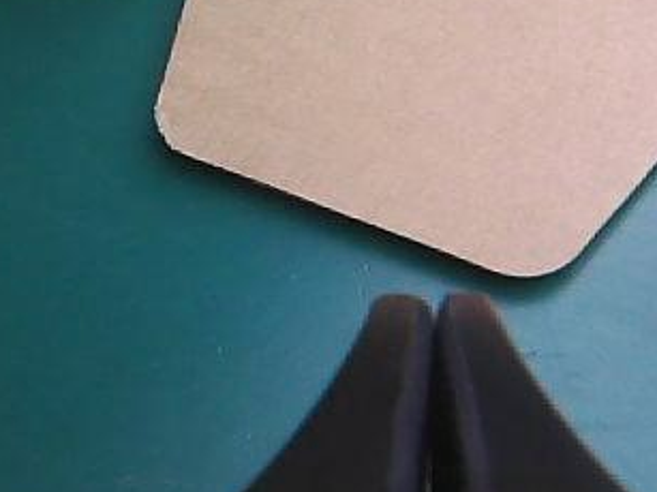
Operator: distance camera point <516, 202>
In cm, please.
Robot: Approximately 27.8 cm
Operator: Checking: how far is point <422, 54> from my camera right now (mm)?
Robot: Approximately 301 mm
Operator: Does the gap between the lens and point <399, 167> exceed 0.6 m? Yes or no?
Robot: No
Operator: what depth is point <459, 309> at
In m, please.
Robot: Approximately 0.115 m
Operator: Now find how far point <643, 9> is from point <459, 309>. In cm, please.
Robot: Approximately 22.1 cm
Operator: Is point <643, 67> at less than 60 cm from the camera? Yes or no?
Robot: Yes
